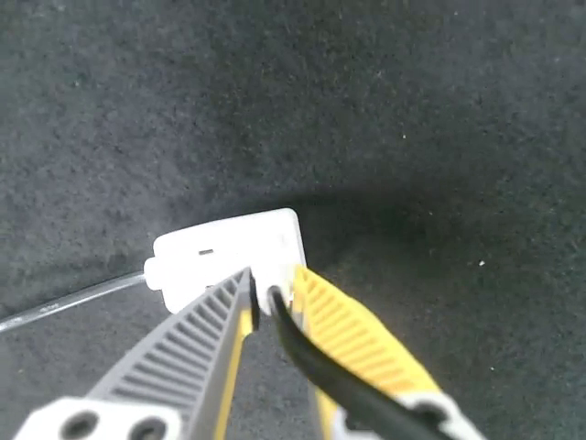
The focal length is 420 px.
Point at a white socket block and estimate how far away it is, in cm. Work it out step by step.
Position in the image: (230, 252)
Edges: (148, 285), (304, 255)
Apparent size = sqrt((304 - 148)^2 + (285 - 255)^2) = 159 px
True size: about 5.4 cm
Depth = focal length * true size / apparent size = 420 * 5.4 / 159 = 14.3 cm
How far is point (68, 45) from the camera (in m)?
0.150
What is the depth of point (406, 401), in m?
0.077
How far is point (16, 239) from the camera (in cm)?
16.8
